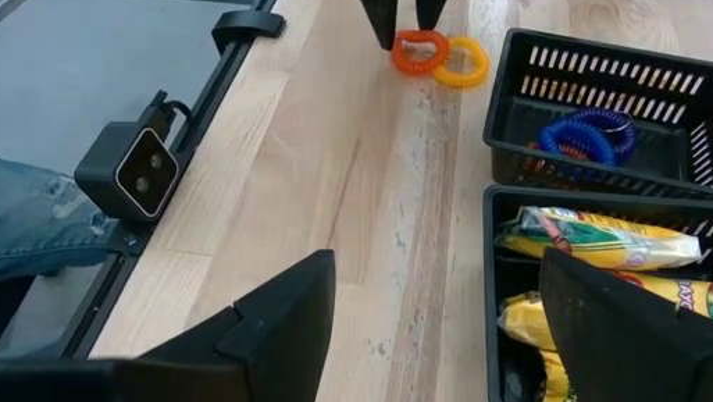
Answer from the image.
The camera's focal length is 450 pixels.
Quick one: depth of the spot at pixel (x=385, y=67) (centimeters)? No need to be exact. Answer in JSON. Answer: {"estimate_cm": 37}
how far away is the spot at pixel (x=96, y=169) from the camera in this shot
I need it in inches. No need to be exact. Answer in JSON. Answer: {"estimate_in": 10}
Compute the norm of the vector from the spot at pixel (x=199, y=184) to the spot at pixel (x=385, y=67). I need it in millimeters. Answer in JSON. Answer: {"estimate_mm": 174}
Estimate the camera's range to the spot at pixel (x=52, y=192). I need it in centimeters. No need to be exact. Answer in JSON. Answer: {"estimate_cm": 61}
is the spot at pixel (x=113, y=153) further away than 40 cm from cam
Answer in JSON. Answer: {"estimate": false}
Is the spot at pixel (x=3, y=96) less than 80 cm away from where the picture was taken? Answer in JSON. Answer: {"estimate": false}
